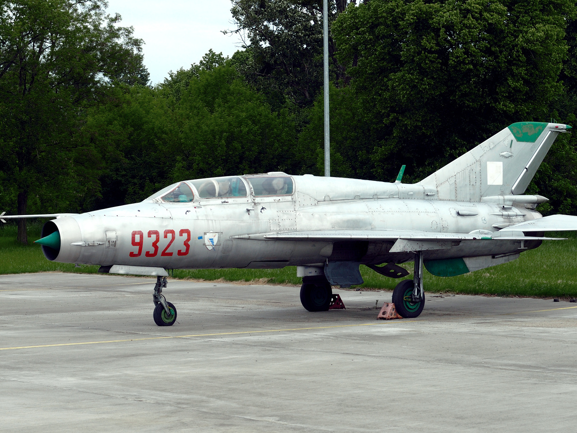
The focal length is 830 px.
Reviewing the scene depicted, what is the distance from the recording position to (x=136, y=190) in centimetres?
6351

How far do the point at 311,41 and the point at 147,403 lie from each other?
166ft

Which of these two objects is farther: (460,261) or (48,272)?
(48,272)

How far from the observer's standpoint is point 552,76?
44.0 meters

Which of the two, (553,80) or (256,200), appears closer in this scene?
(256,200)

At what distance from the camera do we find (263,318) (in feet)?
55.5

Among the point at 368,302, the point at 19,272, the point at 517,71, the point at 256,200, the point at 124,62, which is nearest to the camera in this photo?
the point at 256,200

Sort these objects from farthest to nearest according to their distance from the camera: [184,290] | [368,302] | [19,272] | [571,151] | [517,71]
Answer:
[571,151], [517,71], [19,272], [184,290], [368,302]

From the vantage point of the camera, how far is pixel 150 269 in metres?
14.5

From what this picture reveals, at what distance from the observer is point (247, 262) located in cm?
1579

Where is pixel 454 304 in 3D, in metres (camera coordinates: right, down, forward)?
(3.91, 2.07, 19.43)

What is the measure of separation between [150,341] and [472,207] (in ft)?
26.2

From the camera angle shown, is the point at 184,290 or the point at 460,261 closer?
the point at 460,261

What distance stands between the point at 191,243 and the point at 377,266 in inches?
210

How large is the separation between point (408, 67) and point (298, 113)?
2111 cm

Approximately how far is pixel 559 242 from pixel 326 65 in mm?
20261

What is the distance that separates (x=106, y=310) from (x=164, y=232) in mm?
5493

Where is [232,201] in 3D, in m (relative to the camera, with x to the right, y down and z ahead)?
(-1.05, -0.29, 15.49)

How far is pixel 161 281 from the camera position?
49.3 feet

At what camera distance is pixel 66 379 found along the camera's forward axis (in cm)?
993

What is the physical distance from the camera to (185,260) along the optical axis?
1486cm

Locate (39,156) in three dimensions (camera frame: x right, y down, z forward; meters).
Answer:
(-15.40, -3.71, 51.90)

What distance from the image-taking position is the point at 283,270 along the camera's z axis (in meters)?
28.2
